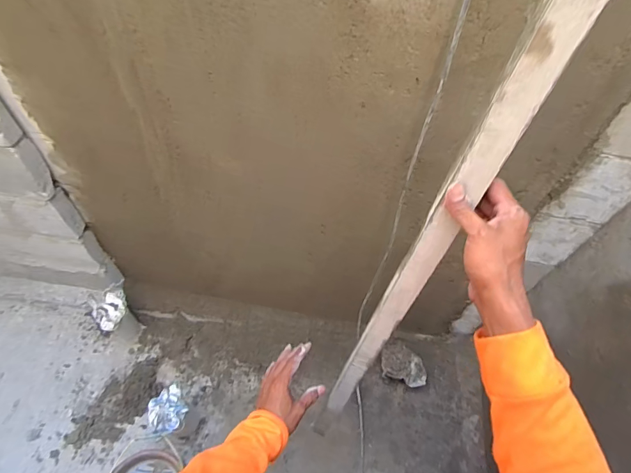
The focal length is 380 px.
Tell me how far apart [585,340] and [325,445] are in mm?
897

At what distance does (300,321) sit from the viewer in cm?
160.9

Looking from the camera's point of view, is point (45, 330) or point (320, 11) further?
point (45, 330)

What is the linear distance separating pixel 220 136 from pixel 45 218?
71.5 centimetres

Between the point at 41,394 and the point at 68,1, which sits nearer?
the point at 68,1

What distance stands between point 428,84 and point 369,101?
0.120 metres

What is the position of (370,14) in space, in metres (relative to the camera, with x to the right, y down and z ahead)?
(0.096, -0.386, 0.677)

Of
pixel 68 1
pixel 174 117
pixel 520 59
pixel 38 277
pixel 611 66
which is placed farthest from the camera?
pixel 38 277

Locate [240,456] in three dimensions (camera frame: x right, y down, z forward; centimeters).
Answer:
(-10.5, 30.9, 52.9)

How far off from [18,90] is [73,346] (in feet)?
3.372

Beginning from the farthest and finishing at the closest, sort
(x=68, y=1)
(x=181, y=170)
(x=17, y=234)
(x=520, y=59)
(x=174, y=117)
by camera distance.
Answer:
(x=17, y=234)
(x=181, y=170)
(x=174, y=117)
(x=68, y=1)
(x=520, y=59)

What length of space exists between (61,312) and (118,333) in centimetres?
26.0

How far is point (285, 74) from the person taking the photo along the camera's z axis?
0.798 m

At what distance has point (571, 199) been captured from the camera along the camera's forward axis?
94.5 centimetres

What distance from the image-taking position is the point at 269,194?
111.9cm

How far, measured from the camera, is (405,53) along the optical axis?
2.362 ft

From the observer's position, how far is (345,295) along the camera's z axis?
1471 mm

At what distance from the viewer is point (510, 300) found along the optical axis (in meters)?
0.372

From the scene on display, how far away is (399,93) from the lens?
2.561 ft

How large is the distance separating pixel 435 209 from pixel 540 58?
0.172 m

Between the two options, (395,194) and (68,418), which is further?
(68,418)

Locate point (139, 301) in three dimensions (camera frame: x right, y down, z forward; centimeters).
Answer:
(-74.1, 27.3, 160.1)

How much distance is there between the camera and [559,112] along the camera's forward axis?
30.35 inches
